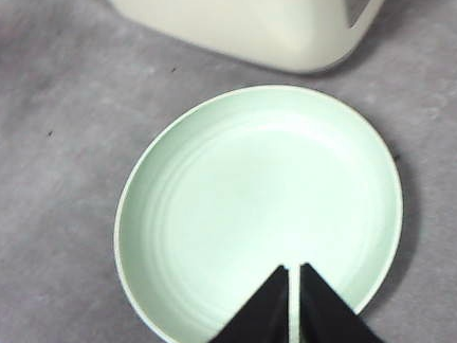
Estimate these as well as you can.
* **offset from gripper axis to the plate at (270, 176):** Left 1.7 centimeters, down 6.6 centimeters
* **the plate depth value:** 35.8 centimeters
